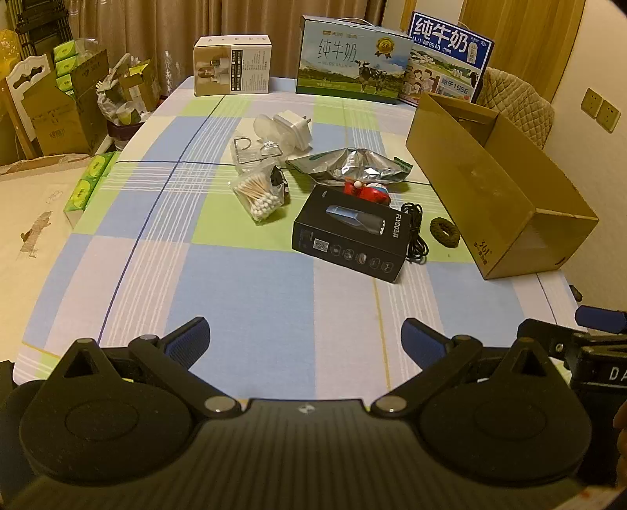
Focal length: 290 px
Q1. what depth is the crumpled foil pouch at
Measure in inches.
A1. 16.7 inches.

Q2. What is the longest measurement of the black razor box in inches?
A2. 4.8 inches.

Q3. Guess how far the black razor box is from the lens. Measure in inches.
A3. 12.1 inches.

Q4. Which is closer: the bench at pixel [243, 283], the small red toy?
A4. The bench.

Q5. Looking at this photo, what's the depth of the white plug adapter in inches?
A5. 17.1 inches.

